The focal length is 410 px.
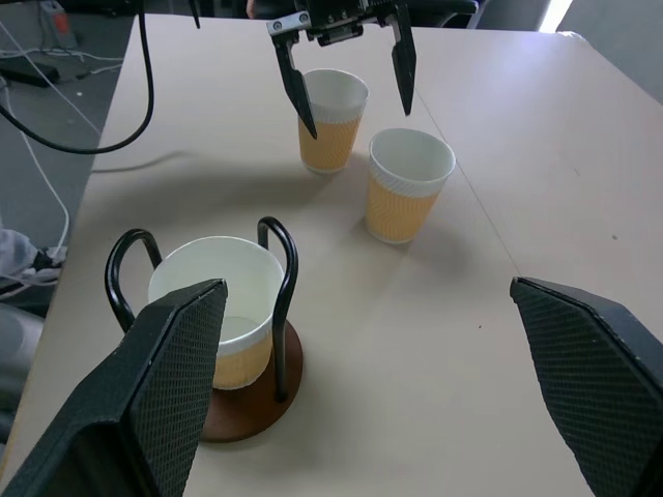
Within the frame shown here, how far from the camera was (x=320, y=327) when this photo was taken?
0.32 metres

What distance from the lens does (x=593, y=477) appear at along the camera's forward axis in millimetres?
73

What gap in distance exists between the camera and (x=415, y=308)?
34.3 centimetres

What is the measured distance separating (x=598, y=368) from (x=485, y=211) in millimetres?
380

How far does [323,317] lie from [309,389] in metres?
0.06

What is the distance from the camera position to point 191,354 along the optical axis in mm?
79

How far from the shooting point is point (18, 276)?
1118 mm

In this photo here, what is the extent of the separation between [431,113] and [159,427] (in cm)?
53.7

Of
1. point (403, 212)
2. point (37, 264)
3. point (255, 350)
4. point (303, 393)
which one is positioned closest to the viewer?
point (255, 350)

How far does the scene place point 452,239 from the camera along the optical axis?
0.40m

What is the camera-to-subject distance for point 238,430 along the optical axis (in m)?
0.26

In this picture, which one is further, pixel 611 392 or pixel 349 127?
pixel 349 127

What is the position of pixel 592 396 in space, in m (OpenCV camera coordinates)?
(0.047, 0.026, 0.073)

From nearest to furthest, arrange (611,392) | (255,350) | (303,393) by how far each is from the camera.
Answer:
(611,392), (255,350), (303,393)

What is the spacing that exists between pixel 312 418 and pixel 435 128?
1.259 ft

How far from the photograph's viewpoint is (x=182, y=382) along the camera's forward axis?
0.07 m

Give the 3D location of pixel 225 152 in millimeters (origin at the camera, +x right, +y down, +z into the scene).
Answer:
(-110, -104, 440)

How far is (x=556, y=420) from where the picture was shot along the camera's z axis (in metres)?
0.09

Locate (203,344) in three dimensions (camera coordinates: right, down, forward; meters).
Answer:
(-0.026, 0.020, 0.087)

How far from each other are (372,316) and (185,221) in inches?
7.43

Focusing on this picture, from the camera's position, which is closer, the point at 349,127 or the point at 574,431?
the point at 574,431

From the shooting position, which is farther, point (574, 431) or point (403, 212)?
point (403, 212)

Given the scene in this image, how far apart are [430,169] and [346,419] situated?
0.710ft
